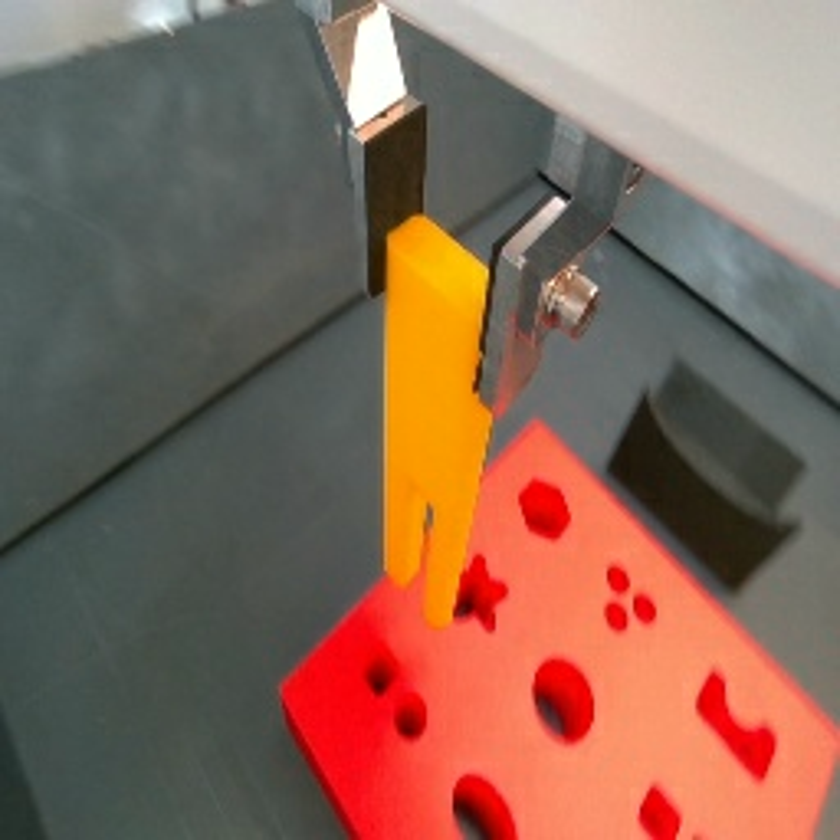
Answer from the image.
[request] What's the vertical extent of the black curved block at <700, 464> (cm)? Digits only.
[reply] 6.2
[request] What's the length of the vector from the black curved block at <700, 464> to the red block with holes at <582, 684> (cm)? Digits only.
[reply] 22.8
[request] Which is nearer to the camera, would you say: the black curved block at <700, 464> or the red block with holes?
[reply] red block with holes
